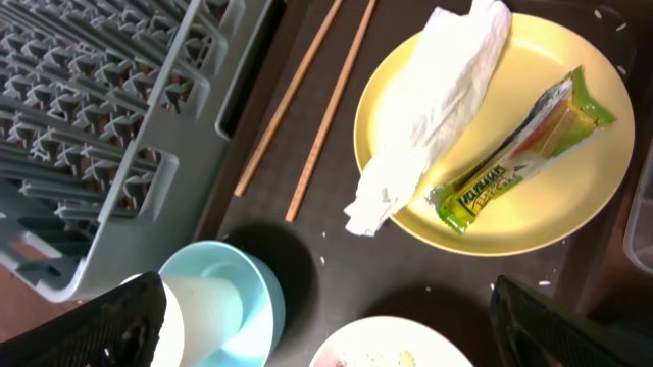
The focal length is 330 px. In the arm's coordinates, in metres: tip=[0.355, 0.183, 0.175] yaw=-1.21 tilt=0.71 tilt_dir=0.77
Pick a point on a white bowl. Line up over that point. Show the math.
White bowl: pixel (380, 336)
Spot straight below the gripper: (398, 273)
Error right in the picture ≈ -0.011 m
Error up in the picture ≈ -0.043 m
Picture right, in the arm's axes = (cos(yaw), sin(yaw)) = (cos(-1.21), sin(-1.21)) = (0.353, -0.936)
Picture up, in the arm's axes = (-sin(yaw), cos(yaw)) = (0.936, 0.353)
Move = error right × picture right + error up × picture up = -0.011 × (0.353, -0.936) + (-0.043) × (0.936, 0.353) = (-0.044, -0.005) m
Target = tip + move = (0.355, 0.183) + (-0.044, -0.005) = (0.311, 0.178) m
Distance to move = √((-0.044)² + (-0.005)²) = 0.044 m
Already lined up (within 0.02 m)? 0.044 ≥ 0.02, so no
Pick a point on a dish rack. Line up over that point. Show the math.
Dish rack: pixel (123, 67)
Spot straight below the gripper: (398, 273)
Error right in the picture ≈ -0.310 m
Error up in the picture ≈ 0.227 m
Picture right, in the arm's axes = (cos(yaw), sin(yaw)) = (cos(-1.21), sin(-1.21)) = (0.353, -0.936)
Picture up, in the arm's axes = (-sin(yaw), cos(yaw)) = (0.936, 0.353)
Move = error right × picture right + error up × picture up = -0.310 × (0.353, -0.936) + 0.227 × (0.936, 0.353) = (0.103, 0.370) m
Target = tip + move = (0.355, 0.183) + (0.103, 0.370) = (0.458, 0.553) m
Distance to move = √(0.103² + 0.370²) = 0.384 m
Already lined up (within 0.02 m)? 0.384 ≥ 0.02, so no
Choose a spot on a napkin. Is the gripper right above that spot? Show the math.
Napkin: pixel (434, 101)
Spot straight below the gripper: (398, 273)
Error right in the picture ≈ 0.035 m
Error up in the picture ≈ 0.125 m
Picture right, in the arm's axes = (cos(yaw), sin(yaw)) = (cos(-1.21), sin(-1.21)) = (0.353, -0.936)
Picture up, in the arm's axes = (-sin(yaw), cos(yaw)) = (0.936, 0.353)
Move = error right × picture right + error up × picture up = 0.035 × (0.353, -0.936) + 0.125 × (0.936, 0.353) = (0.129, 0.011) m
Target = tip + move = (0.355, 0.183) + (0.129, 0.011) = (0.484, 0.194) m
Distance to move = √(0.129² + 0.011²) = 0.129 m
Lined up (within 0.02 m)? 0.129 ≥ 0.02, so no
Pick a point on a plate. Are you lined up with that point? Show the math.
Plate: pixel (552, 204)
Spot straight below the gripper: (398, 273)
Error right in the picture ≈ 0.110 m
Error up in the picture ≈ 0.050 m
Picture right, in the arm's axes = (cos(yaw), sin(yaw)) = (cos(-1.21), sin(-1.21)) = (0.353, -0.936)
Picture up, in the arm's axes = (-sin(yaw), cos(yaw)) = (0.936, 0.353)
Move = error right × picture right + error up × picture up = 0.110 × (0.353, -0.936) + 0.050 × (0.936, 0.353) = (0.086, -0.085) m
Target = tip + move = (0.355, 0.183) + (0.086, -0.085) = (0.441, 0.098) m
Distance to move = √(0.086² + (-0.085)²) = 0.121 m
Lined up (within 0.02 m)? 0.121 ≥ 0.02, so no
